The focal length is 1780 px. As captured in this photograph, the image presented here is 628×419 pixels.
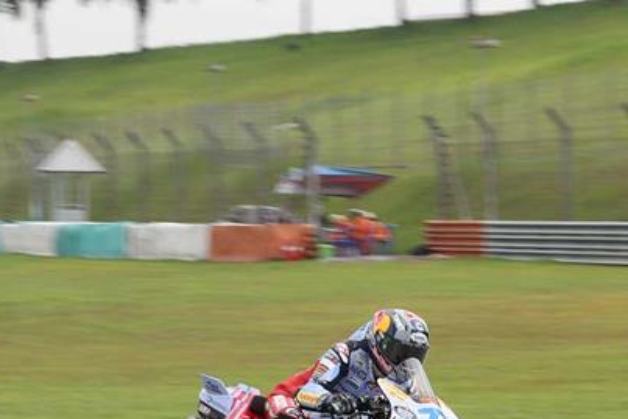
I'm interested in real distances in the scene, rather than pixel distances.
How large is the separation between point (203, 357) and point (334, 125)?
2895cm

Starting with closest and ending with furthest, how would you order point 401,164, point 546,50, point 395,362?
point 395,362
point 401,164
point 546,50

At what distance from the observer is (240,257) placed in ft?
126

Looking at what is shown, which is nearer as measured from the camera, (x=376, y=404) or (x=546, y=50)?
(x=376, y=404)

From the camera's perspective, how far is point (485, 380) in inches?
703

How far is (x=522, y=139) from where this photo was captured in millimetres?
42907

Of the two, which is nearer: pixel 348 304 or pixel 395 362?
pixel 395 362

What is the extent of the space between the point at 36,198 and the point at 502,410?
1468 inches

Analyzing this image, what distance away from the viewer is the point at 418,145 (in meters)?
48.5

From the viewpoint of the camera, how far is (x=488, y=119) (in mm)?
46238

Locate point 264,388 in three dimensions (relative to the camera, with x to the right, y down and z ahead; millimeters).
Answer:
(-491, 1765, 17481)

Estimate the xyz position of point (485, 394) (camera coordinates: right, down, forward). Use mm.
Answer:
(1620, 1752, 16769)

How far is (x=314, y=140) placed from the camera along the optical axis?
40987mm

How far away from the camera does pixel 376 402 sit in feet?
22.1

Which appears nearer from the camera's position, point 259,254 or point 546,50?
point 259,254

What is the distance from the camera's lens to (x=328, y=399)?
22.6ft

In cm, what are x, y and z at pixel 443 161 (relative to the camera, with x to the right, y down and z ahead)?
(295, -110, 4065)

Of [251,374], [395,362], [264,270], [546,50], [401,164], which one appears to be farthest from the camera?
[546,50]

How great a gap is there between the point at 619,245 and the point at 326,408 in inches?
1069

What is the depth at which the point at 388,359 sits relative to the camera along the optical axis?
22.2 ft

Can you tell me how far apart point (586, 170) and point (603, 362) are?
22.2m

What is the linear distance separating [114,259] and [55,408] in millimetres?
24233

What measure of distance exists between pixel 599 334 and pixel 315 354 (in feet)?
12.2
